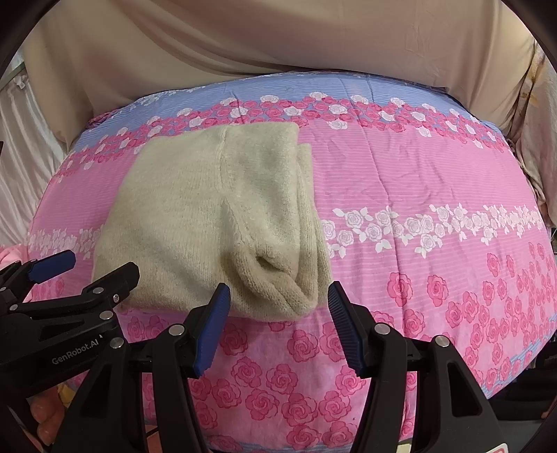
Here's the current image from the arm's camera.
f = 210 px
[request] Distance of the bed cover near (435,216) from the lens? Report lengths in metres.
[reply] 0.251
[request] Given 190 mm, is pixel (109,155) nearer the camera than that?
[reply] No.
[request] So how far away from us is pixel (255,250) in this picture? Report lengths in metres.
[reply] 0.161
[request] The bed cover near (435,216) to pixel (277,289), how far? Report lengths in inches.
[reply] 10.0
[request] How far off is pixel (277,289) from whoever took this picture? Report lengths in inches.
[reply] 5.8
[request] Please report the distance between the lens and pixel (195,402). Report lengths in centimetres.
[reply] 16.4
